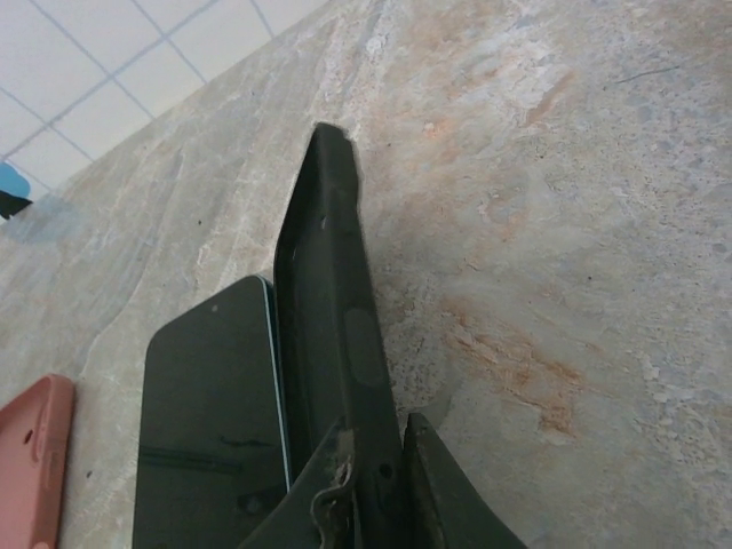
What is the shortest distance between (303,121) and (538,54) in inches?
5.03

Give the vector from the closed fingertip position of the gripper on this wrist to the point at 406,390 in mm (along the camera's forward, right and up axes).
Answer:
(50, 10, -3)

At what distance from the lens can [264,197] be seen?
0.237 meters

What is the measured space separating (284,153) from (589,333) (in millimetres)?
184

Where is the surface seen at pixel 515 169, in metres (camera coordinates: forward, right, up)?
(0.167, 0.054, 0.039)

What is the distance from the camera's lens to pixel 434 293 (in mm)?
158

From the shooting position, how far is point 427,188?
0.603 feet

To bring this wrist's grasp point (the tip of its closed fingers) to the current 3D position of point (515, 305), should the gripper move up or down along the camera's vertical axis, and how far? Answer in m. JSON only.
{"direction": "up", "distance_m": 0.025}

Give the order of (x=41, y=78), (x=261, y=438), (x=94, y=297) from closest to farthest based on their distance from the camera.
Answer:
1. (x=261, y=438)
2. (x=94, y=297)
3. (x=41, y=78)

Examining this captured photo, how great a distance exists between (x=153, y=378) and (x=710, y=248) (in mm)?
206

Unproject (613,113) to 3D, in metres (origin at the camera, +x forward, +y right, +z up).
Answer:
(0.158, 0.087, 0.058)

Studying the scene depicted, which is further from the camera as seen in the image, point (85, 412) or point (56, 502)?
point (85, 412)

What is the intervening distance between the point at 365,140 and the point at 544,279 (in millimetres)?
118

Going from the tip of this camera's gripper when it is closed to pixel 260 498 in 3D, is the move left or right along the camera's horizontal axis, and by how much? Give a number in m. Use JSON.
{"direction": "left", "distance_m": 0.037}

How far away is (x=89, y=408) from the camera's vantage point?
0.725 ft

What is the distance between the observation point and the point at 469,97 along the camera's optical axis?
0.651ft

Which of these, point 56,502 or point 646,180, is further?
point 56,502

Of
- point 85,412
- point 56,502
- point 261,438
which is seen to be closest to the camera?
point 261,438

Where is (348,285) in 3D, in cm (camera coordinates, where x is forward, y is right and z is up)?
(9.8, -0.5, -0.2)

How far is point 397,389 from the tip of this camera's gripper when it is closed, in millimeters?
52

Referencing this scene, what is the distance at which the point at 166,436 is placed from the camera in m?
0.173

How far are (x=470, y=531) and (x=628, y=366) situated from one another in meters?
0.086

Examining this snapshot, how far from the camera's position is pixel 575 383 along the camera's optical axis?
0.122 m

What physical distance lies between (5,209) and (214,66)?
0.889 feet

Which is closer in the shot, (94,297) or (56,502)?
(56,502)

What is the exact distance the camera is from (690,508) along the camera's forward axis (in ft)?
0.324

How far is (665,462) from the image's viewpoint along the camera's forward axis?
10.5cm
